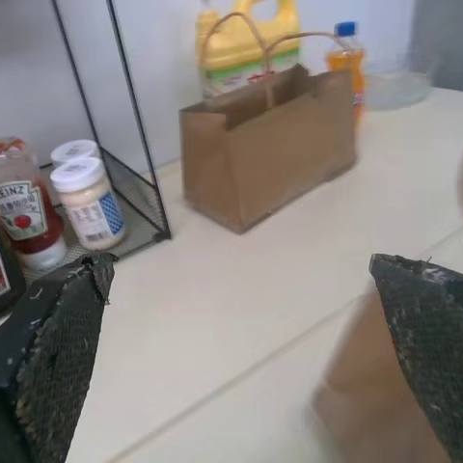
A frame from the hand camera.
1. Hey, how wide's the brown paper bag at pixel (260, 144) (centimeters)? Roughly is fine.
14 centimeters
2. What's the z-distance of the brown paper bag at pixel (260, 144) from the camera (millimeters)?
400 millimeters
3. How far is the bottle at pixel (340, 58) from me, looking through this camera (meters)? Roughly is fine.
0.54 meters
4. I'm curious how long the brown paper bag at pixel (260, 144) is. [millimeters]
221 millimeters
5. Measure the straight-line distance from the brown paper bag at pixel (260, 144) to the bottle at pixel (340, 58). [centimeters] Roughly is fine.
25 centimeters
